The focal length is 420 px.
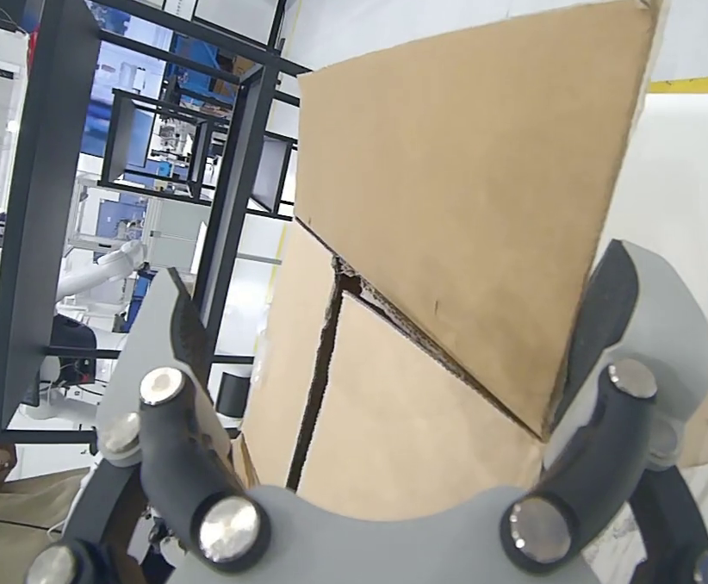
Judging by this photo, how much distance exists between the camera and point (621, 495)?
63 mm

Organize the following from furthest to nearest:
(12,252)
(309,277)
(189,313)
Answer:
(12,252)
(309,277)
(189,313)

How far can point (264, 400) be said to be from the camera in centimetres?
39.2

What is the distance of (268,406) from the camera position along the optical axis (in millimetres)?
381

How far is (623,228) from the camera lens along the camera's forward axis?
0.834 feet

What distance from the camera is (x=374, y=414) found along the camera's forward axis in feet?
0.652

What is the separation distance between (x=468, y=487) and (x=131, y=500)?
9.9 cm

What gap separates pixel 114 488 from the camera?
0.273 feet

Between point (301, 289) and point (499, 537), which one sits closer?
point (499, 537)

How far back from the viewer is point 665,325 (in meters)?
0.072

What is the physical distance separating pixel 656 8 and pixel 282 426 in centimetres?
33.8

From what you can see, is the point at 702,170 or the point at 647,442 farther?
the point at 702,170

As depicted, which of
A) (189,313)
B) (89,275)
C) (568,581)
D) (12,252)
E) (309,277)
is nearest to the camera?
(568,581)

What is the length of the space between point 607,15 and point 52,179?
938 millimetres

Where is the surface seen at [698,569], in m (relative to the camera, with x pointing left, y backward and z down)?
(-0.053, -0.062, 0.044)

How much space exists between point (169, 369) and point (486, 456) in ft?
0.314

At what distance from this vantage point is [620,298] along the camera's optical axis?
0.263 feet

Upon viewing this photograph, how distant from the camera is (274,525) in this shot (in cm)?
6.5

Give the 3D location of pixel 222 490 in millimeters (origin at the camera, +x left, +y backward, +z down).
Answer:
(20, -72, 31)

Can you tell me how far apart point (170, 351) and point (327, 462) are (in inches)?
6.49

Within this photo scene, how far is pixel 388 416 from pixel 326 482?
7.3 centimetres

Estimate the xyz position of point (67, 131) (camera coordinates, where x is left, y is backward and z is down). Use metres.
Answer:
(0.544, -0.800, -0.297)
